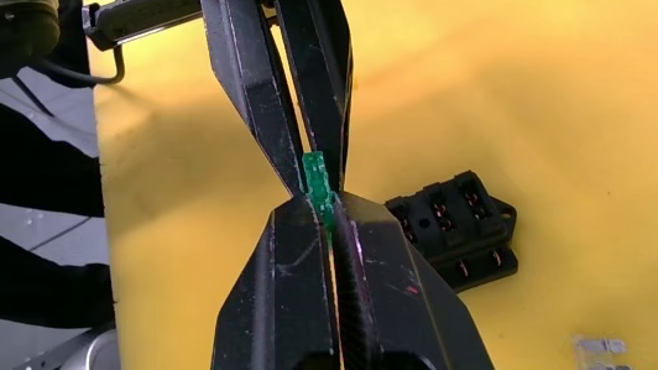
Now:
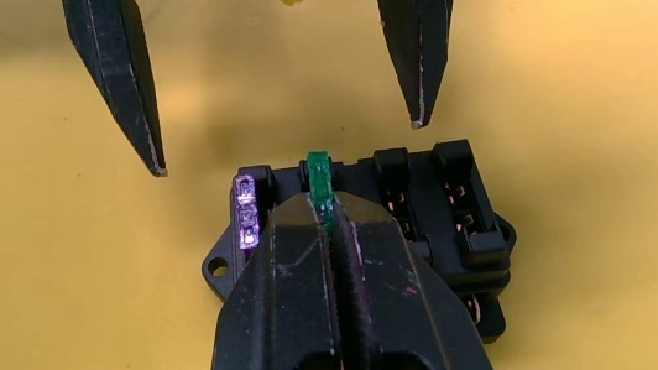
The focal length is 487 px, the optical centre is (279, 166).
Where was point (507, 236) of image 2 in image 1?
[511, 213]
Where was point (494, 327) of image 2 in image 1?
[511, 265]
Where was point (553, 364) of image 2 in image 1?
[550, 278]
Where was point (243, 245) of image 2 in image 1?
hidden
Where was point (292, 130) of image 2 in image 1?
[374, 177]
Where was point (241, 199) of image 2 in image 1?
hidden
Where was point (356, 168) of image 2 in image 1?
[416, 199]
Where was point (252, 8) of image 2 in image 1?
hidden
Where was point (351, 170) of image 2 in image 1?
[413, 197]
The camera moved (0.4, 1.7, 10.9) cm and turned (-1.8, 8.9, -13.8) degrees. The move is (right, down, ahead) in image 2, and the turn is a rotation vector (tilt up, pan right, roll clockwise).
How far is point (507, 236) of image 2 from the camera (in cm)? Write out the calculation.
Match in image 1: (511, 213)
Lens distortion: small
Without the rotation = (511, 213) rotated by (1.8, -8.9, 13.8) degrees = (409, 237)
Disparity in x = 409 − 507 = -98 px
Pixels from centre = 409 − 279 = 130 px
Depth = (focal length × move right − pixels from centre × move ahead) / disparity = (487 × 0.4 − 130 × 10.9) / (-98) = (194.8 − 1417) / (-98) = -1222.2 / (-98) = 12.5 cm
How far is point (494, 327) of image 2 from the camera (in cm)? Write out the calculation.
Match in image 1: (511, 265)
Lens distortion: small
Without the rotation = (511, 265) rotated by (1.8, -8.9, 13.8) degrees = (397, 285)
Disparity in x = 397 − 494 = -97 px
Pixels from centre = 397 − 279 = 118 px
Depth = (focal length × move right − pixels from centre × move ahead) / disparity = (487 × 0.4 − 118 × 10.9) / (-97) = (194.8 − 1286.2) / (-97) = -1091.4 / (-97) = 11.3 cm
